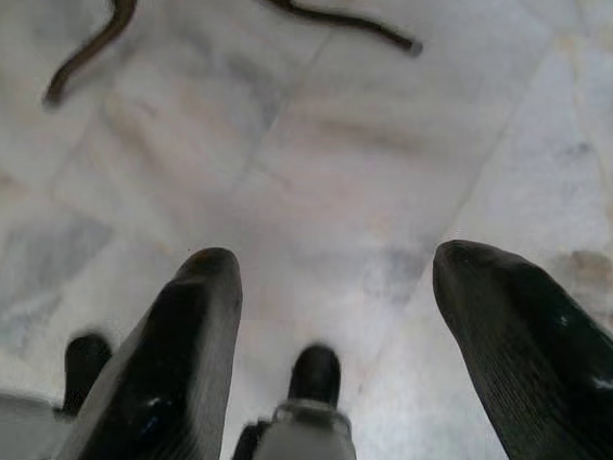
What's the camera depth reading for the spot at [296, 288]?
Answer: 26.1 inches.
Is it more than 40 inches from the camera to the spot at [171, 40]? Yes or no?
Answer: No.
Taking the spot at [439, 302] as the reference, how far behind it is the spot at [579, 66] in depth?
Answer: 24.2 inches.
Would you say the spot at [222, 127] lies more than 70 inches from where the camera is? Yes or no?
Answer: No.
